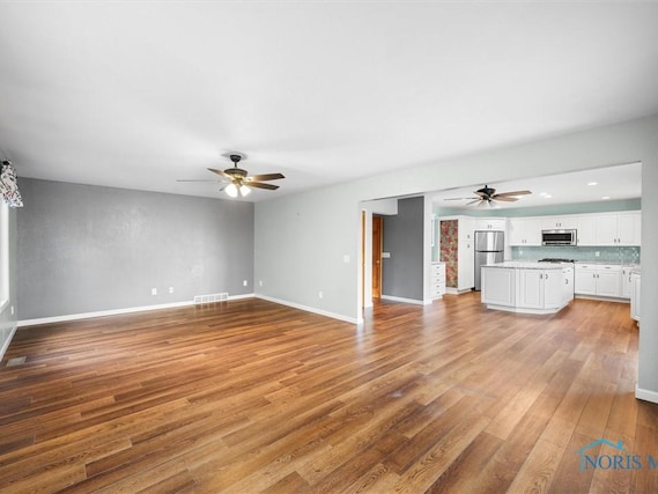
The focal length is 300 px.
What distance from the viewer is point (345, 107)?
8.36ft

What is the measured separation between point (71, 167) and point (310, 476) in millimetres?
5346

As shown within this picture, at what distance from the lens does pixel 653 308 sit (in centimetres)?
262

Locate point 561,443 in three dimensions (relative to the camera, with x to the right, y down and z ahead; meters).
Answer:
(1.61, 1.36, 2.06)

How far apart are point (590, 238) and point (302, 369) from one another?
28.0 ft

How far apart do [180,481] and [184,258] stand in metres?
5.84

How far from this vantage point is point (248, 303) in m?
7.13

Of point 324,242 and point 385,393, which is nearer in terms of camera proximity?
point 385,393

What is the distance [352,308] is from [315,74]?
4089 millimetres

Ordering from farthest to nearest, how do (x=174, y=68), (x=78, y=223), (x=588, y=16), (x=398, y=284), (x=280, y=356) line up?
(x=398, y=284) > (x=78, y=223) > (x=280, y=356) > (x=174, y=68) > (x=588, y=16)

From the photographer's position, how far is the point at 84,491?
1.67 m

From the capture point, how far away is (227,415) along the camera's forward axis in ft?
7.97

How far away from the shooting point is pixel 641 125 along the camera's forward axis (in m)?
2.67

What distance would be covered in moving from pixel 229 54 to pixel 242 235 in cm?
627

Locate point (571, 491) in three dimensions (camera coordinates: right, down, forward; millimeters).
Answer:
(1359, 1365, 1664)

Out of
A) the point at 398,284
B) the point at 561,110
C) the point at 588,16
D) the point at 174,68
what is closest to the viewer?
the point at 588,16

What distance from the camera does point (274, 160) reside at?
4090mm

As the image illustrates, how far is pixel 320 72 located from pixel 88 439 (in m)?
3.04

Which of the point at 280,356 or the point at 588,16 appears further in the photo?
the point at 280,356

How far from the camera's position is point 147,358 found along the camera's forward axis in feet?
12.1

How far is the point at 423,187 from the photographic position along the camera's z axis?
13.9 feet

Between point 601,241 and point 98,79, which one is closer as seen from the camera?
point 98,79

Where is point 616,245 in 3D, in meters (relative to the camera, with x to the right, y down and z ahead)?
(7.29, -0.03, 7.52)
